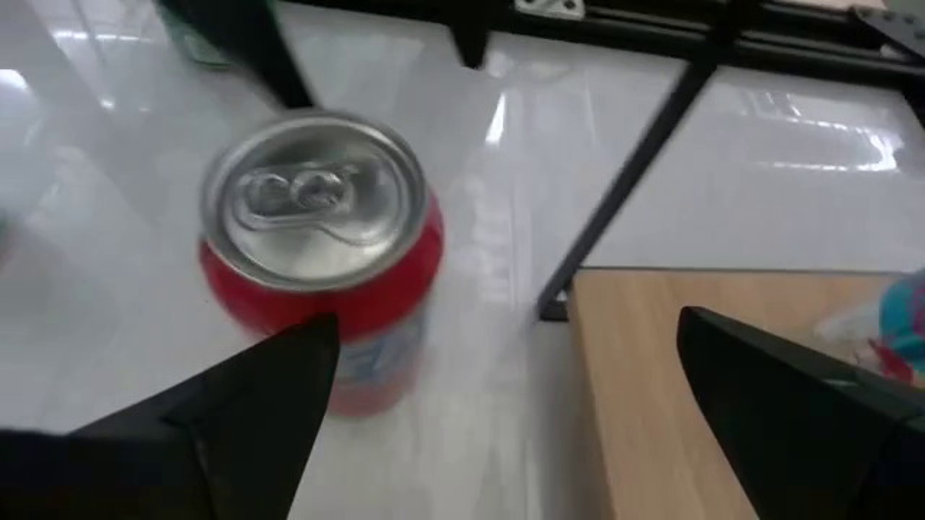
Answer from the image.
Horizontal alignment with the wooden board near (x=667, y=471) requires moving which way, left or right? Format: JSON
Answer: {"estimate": "right"}
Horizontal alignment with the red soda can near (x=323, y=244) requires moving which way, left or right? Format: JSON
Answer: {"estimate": "left"}
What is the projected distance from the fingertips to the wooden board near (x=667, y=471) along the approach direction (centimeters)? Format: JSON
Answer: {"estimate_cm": 3.1}
